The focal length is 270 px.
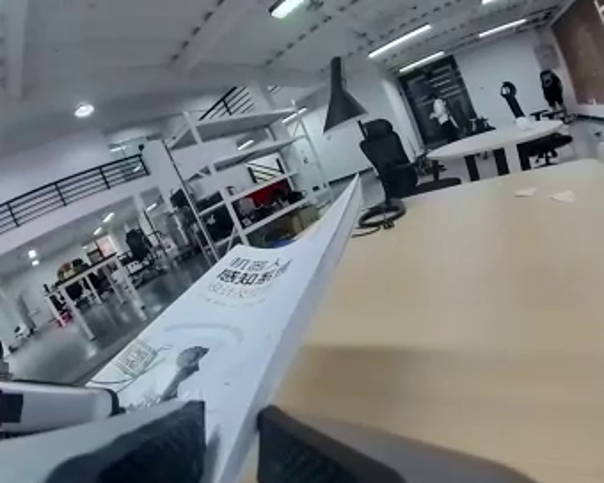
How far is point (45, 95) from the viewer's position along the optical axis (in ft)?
5.342

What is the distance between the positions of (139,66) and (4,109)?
1535mm

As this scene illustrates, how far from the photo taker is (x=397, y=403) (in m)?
0.260

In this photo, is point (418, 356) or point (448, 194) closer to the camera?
point (418, 356)

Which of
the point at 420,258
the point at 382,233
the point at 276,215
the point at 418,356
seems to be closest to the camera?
the point at 418,356

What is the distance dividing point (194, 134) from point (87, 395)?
2.675 meters

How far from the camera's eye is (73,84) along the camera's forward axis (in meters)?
1.855

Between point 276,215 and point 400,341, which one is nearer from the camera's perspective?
point 400,341

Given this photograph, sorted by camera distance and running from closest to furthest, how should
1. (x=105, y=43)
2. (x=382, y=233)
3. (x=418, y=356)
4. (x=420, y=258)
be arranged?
(x=418, y=356), (x=420, y=258), (x=382, y=233), (x=105, y=43)

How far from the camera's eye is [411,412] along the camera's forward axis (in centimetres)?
24.5

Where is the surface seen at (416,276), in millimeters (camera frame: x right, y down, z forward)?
(193, 55, 452)

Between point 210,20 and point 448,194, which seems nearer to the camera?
point 448,194

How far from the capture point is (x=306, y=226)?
3.611m

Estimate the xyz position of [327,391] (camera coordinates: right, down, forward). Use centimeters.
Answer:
(3.8, 18.0, 30.3)

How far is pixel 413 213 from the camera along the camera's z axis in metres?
0.746

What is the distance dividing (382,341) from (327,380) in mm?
91

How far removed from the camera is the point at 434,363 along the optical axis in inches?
11.55

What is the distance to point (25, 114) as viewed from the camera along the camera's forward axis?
151.5cm

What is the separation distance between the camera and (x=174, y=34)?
7.436ft

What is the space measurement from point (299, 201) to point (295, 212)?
0.200 m

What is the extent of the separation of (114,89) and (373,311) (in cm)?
324.1

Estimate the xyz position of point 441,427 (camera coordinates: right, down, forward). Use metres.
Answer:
(0.141, 0.168, 0.218)

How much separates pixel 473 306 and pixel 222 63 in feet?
13.978
